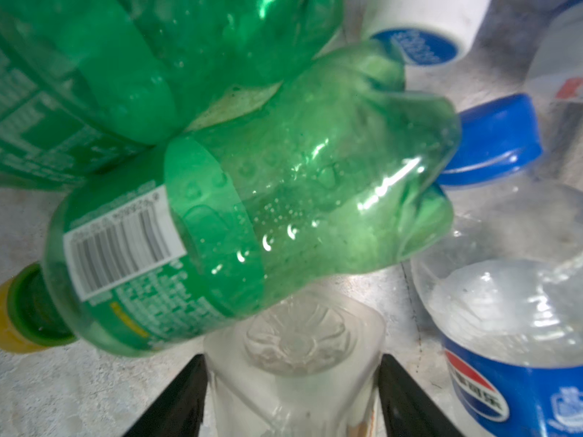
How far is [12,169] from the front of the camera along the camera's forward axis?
0.209ft

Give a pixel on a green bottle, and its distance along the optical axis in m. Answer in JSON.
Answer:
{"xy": [246, 234], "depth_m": 0.060}

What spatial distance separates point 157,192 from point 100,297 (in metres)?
0.029

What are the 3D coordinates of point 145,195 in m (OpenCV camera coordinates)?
(-0.036, -0.005, 0.061)

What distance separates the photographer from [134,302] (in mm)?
61

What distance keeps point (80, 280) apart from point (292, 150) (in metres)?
0.061

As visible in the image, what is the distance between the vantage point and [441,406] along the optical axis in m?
0.152

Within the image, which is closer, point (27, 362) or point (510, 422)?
point (510, 422)

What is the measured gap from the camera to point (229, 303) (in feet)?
0.206

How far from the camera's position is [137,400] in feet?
0.497

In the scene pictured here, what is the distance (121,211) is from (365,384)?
0.090 m

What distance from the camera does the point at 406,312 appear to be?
0.134m

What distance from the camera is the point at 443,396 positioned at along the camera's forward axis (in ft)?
0.492

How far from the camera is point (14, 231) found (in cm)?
12.2

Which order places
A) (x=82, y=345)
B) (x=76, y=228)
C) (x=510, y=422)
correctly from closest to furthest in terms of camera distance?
(x=76, y=228)
(x=510, y=422)
(x=82, y=345)

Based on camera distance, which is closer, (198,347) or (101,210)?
(101,210)

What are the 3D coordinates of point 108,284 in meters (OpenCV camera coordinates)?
(-0.045, 0.015, 0.060)

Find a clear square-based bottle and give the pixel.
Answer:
(296, 341)

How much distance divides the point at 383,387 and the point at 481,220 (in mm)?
61
